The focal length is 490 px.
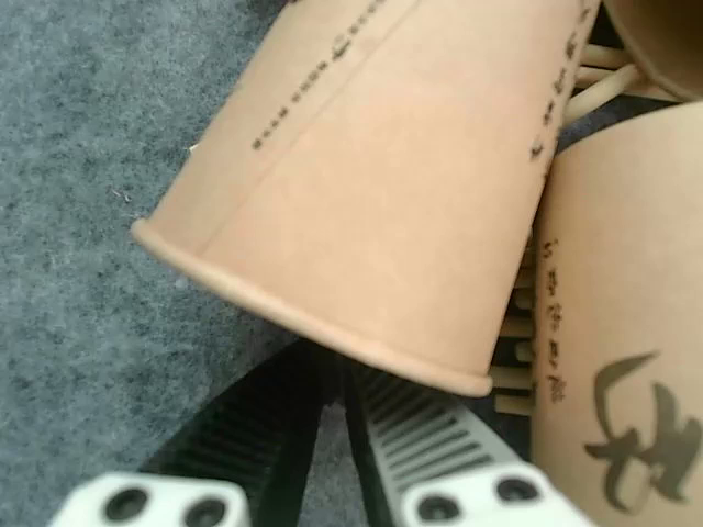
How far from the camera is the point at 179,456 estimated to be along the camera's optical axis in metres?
0.081

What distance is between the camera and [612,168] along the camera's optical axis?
0.086m

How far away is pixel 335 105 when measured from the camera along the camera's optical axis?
7.2 cm

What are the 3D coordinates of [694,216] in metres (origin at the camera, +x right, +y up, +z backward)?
(0.051, 0.007, -0.074)

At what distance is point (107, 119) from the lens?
15.3 cm

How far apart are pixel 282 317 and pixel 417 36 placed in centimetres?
4.5

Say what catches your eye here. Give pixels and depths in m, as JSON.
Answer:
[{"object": "paper cup", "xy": [372, 187], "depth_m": 0.071}]

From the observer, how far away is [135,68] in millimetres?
154

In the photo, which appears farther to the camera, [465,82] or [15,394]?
[15,394]

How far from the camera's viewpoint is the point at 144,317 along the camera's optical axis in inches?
5.66

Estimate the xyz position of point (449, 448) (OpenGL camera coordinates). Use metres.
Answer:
(0.016, -0.030, -0.081)

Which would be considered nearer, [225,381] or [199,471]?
[199,471]

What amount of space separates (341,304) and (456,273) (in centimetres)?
1.9

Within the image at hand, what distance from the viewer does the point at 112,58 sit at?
15.5 centimetres

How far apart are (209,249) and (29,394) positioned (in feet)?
0.364

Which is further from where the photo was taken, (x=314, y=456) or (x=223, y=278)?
(x=314, y=456)

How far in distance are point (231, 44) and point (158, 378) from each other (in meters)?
0.101

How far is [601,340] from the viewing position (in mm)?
82
